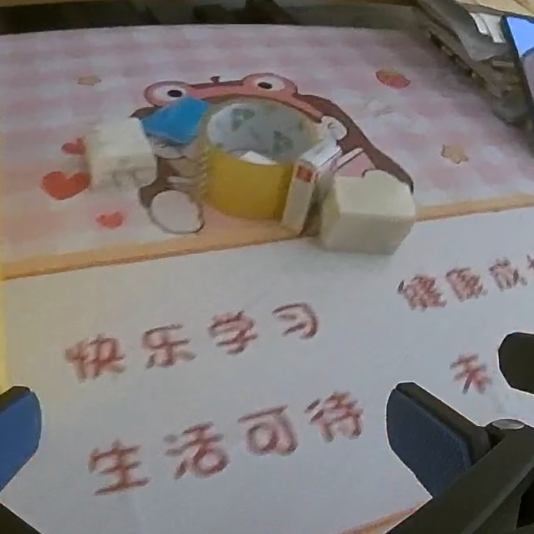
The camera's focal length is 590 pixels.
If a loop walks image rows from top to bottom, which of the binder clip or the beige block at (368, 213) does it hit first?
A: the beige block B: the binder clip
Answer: B: the binder clip
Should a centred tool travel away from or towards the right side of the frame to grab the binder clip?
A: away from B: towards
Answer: A: away from
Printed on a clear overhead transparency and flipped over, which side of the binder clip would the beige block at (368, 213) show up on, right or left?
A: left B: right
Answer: A: left
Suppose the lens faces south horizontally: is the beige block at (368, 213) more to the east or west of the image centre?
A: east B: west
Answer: B: west
